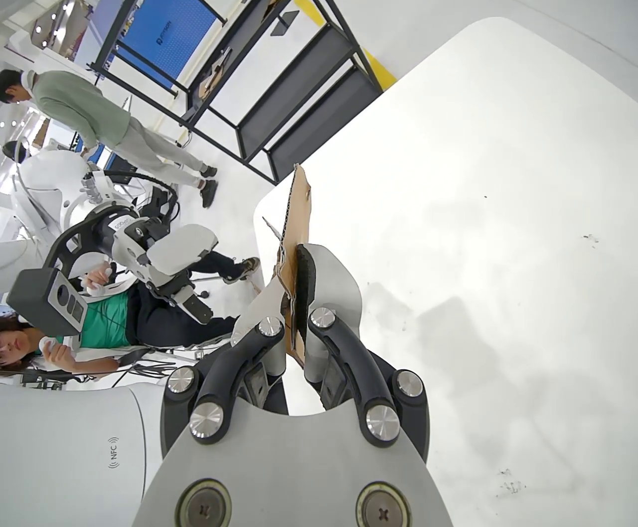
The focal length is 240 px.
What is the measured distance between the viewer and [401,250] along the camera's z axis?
1.166ft

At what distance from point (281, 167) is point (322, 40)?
2.045ft

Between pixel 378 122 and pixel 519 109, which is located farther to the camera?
pixel 378 122

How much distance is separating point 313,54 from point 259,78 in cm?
122.1

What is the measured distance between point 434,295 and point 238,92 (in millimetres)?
2668

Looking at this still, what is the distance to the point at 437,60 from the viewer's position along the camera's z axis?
0.381 m

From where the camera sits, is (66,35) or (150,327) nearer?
(150,327)

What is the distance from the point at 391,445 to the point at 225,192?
7.394 ft

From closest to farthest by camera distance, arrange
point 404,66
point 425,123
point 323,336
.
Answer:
point 323,336 < point 425,123 < point 404,66

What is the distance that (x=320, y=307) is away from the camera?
8.8 centimetres

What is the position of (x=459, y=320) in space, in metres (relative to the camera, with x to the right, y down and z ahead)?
(0.191, 0.086, 0.285)

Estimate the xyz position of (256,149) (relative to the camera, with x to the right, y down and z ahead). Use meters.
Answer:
(-0.236, -0.481, 1.127)

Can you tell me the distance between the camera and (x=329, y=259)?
0.114m

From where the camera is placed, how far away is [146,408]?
1.170 feet

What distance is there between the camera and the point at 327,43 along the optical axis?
103.0cm

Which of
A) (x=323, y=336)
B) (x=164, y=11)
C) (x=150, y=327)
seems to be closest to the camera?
(x=323, y=336)

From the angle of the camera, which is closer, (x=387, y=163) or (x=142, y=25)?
(x=387, y=163)

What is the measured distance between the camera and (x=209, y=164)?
245.4 centimetres

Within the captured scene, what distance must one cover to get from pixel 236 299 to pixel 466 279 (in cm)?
148.4

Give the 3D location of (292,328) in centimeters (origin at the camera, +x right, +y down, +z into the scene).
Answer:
(-0.7, 3.6, 11.1)

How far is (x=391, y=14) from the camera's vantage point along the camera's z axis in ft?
4.427

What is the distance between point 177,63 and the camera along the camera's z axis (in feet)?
9.411

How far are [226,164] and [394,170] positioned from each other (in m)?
2.154
